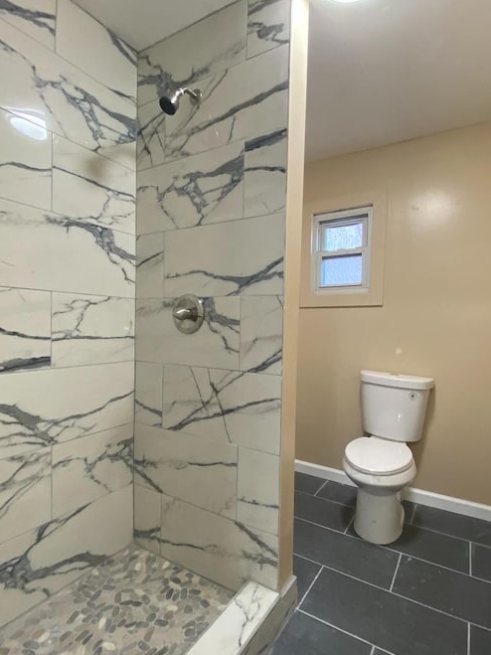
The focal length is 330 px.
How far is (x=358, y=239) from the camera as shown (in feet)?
7.39

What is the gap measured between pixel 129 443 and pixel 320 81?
6.45 ft

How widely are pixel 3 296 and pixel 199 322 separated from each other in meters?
0.67

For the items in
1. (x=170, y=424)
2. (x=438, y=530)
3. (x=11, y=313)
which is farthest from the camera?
(x=438, y=530)

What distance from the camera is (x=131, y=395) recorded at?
61.7 inches

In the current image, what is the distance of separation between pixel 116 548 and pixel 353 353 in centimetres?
173

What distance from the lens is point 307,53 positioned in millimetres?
1358

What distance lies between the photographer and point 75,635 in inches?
44.1

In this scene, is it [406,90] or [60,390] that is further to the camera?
[406,90]

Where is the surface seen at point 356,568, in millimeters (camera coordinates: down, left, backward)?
(1130, -520, -1484)

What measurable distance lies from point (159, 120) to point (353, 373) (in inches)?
71.0

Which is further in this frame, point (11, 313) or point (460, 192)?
point (460, 192)

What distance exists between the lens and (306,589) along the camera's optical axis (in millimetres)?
1367

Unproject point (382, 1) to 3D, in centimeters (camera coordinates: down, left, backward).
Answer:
(-117, -49, -121)

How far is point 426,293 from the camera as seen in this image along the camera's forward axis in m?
1.96

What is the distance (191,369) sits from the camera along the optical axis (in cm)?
140

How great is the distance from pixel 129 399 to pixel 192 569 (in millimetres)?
788

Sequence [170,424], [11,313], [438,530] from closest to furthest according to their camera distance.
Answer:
1. [11,313]
2. [170,424]
3. [438,530]

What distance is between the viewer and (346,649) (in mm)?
1110

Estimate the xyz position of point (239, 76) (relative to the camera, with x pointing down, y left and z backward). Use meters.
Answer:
(-0.94, 0.02, -1.28)

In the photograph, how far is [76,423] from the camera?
4.45ft

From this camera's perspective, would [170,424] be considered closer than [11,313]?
No

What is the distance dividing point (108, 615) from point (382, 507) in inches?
50.7
